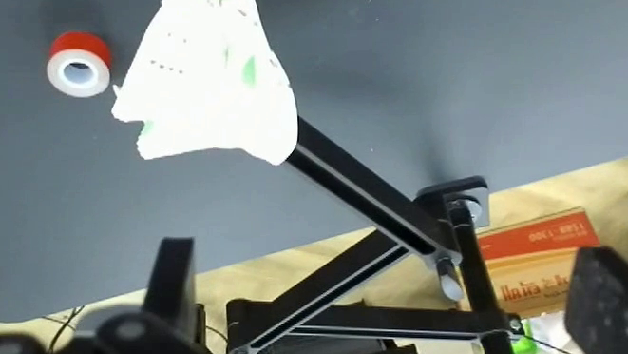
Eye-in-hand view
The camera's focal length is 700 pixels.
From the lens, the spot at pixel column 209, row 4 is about 34 cm away.
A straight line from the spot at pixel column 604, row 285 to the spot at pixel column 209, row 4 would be 25 cm long.
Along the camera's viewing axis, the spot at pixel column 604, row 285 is 15 cm out.
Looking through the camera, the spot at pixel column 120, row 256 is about 83 cm away.
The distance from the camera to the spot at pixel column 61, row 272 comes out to 83 cm.
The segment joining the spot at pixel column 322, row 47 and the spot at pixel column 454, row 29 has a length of 12 cm.
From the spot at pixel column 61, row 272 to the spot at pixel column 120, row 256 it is 8 cm.
